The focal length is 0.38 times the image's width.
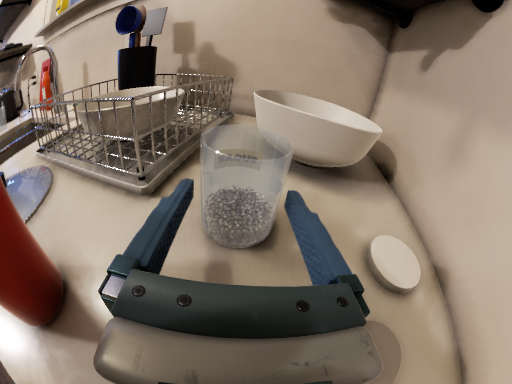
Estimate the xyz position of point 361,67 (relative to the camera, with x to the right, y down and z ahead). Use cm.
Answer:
(28.4, -33.5, 39.8)

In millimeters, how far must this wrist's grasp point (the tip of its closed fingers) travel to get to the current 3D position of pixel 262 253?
58

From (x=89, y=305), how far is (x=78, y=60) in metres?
1.010

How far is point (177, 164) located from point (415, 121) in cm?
42.1

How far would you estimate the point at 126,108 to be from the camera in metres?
0.195

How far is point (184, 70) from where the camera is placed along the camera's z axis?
486 millimetres

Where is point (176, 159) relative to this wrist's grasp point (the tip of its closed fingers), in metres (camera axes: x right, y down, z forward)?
(-0.097, -0.046, 0.086)

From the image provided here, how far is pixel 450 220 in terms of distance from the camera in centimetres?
16.3

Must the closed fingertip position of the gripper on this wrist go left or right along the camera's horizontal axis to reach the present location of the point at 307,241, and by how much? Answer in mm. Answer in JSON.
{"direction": "right", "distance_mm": 45}

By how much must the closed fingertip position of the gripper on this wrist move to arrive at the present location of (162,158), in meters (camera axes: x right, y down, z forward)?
(-0.111, -0.046, 0.070)

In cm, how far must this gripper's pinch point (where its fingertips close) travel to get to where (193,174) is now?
11.7

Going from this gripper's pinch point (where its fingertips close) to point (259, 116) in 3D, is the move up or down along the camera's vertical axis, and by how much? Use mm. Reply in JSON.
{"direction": "up", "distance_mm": 121}

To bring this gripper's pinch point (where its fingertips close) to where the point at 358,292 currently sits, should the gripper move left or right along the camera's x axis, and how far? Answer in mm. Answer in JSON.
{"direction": "right", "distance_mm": 59}

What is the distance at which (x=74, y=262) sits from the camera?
0.379ft

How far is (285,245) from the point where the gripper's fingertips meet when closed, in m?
0.068

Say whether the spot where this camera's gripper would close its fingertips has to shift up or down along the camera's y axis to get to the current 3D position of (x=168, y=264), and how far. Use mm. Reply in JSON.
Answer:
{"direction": "down", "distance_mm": 59}

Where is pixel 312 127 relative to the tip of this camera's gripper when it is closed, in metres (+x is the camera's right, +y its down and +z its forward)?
(0.085, -0.083, 0.065)

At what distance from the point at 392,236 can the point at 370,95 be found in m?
0.420

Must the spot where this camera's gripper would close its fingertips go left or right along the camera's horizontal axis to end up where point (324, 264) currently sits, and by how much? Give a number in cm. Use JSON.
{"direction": "right", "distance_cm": 4.7}

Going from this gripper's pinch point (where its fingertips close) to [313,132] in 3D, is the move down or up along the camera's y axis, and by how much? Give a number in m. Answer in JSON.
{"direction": "up", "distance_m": 0.078}
